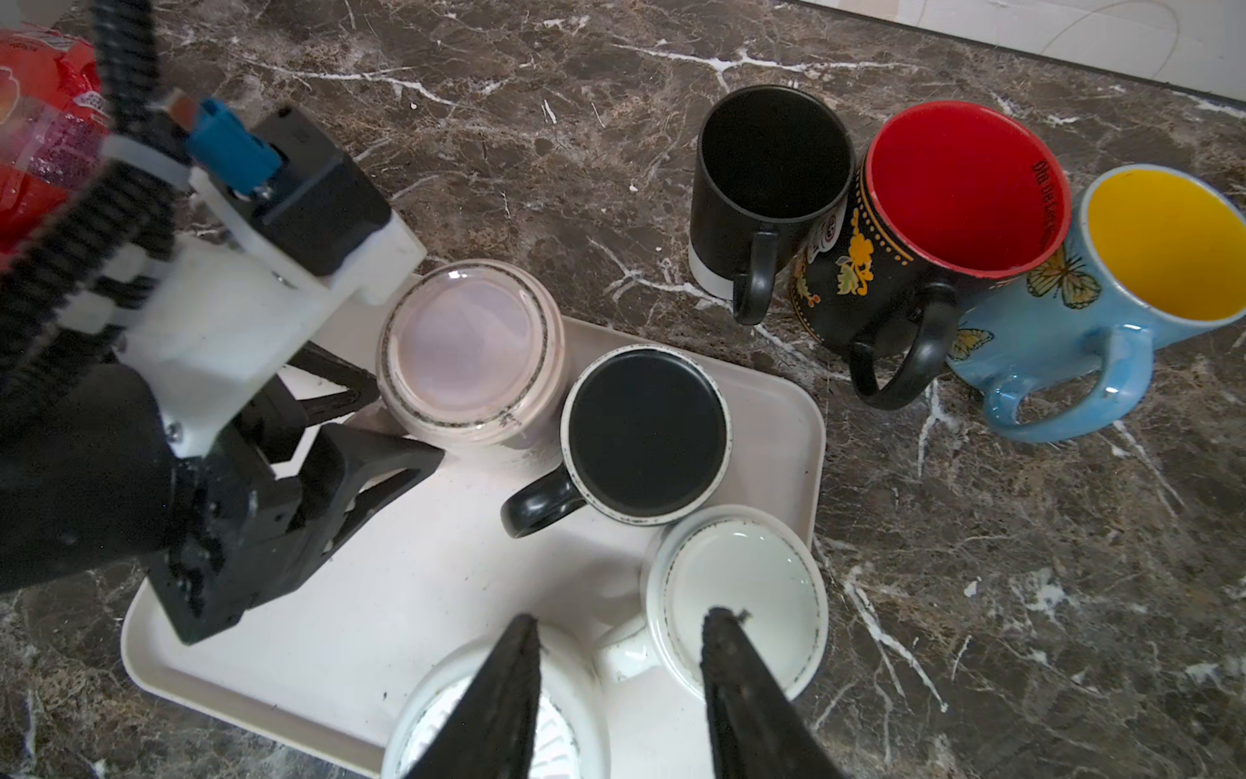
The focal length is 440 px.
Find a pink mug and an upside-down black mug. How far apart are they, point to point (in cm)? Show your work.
Pink mug: pixel (471, 350), depth ~ 18.9 cm
Upside-down black mug: pixel (647, 435), depth ~ 20.0 cm
Gap across the image ~ 8.5 cm
Depth gap = 20.0 - 18.9 = 1.1 cm
Total distance = sqrt(gap across the image**2 + depth gap**2) = sqrt(8.5**2 + 1.1**2) = 8.6 cm
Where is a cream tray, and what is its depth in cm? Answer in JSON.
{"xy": [403, 606], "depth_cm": 26.5}
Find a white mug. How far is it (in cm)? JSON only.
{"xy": [741, 580], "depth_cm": 19.5}
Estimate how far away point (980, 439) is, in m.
0.300
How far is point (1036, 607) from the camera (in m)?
0.270
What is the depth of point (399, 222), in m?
0.141
